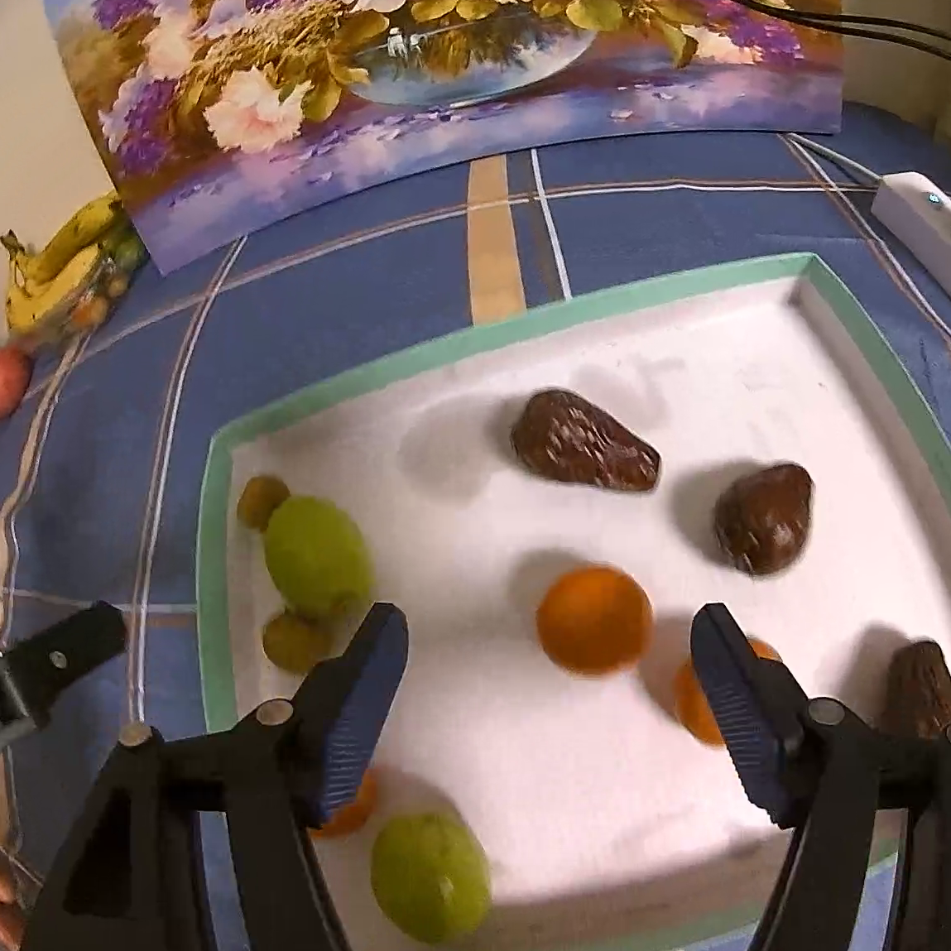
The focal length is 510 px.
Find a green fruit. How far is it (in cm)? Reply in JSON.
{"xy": [430, 869], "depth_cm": 10.8}
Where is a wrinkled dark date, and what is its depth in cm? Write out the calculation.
Pixel: (564, 436)
Endpoints: (522, 413), (650, 489)
Apparent size = √((650 − 522)² + (489 − 413)²) = 149 px
Real size ≈ 5.2 cm
Depth = focal length × real size ÷ apparent size = 510 × 5.2 ÷ 149 = 17.8 cm
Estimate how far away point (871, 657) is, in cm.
14.4
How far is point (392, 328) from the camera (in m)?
0.230
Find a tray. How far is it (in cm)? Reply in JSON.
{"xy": [623, 839], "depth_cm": 13.3}
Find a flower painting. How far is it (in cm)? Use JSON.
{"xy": [333, 69], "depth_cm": 23.0}
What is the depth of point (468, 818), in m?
0.141
